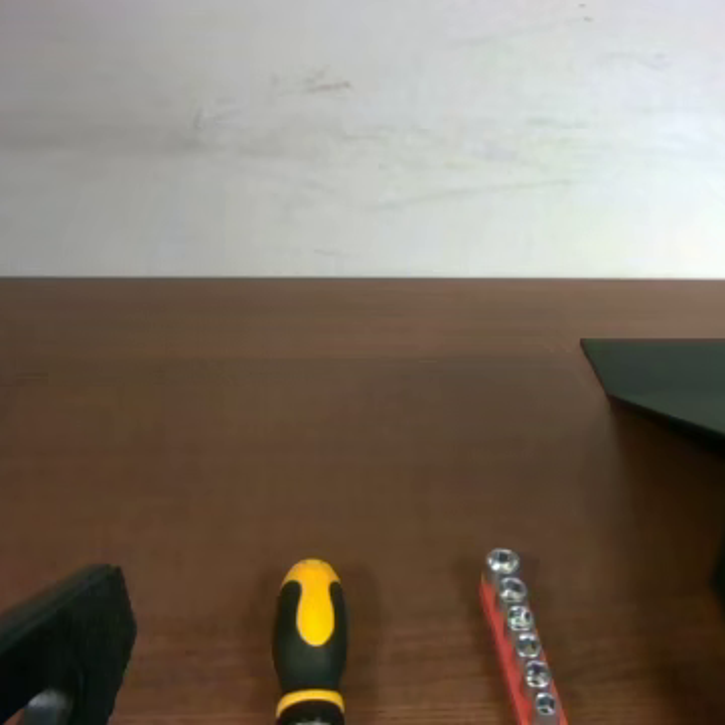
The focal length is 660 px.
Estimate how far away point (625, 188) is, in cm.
59.7
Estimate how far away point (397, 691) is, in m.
0.26
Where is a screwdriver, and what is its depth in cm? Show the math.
Position in the image: (311, 625)
Edges: (272, 642), (347, 642)
Size in pixels = 347 − 272 = 75 px
True size ≈ 2.9 cm
Depth = focal length × true size ÷ size in pixels = 660 × 2.9 ÷ 75 = 25.5 cm
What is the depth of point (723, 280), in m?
0.65
